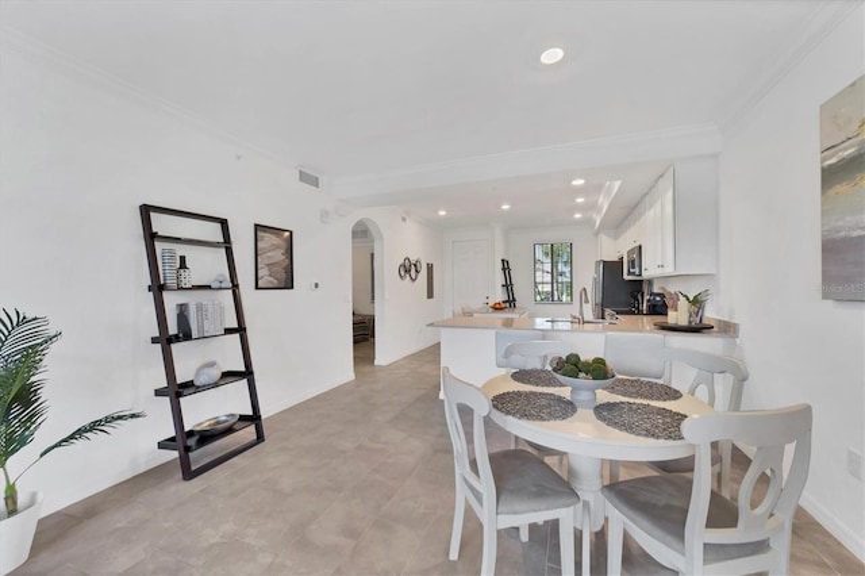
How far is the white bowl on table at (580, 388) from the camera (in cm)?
168.9
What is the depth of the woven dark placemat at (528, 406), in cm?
165.3
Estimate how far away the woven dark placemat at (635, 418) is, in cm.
149.2
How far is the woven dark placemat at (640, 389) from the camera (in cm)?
186.4
